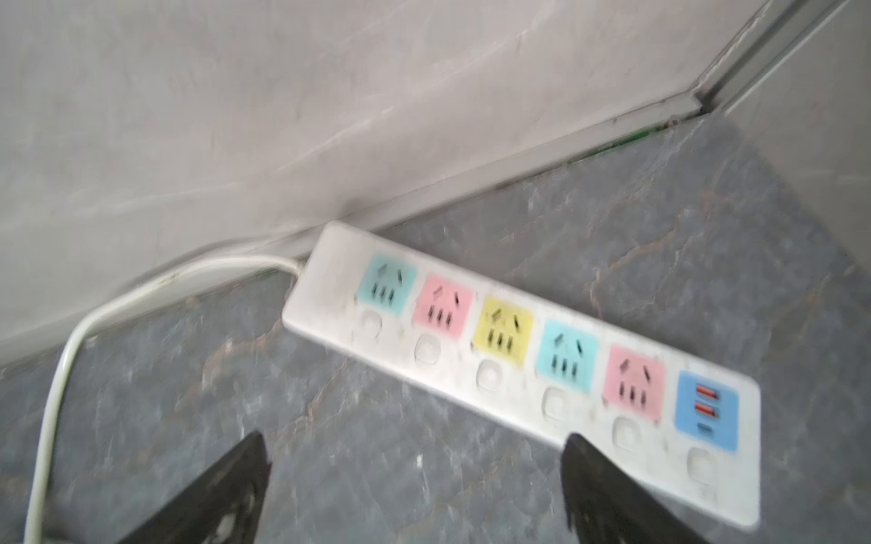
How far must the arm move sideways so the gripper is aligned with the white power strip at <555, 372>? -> right by 86mm
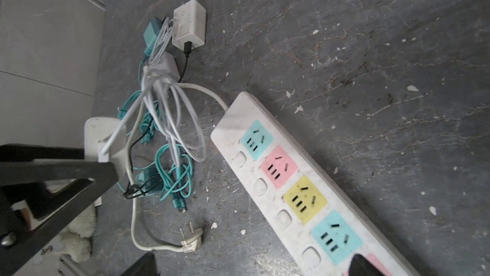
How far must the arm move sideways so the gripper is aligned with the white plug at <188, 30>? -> left by 110mm
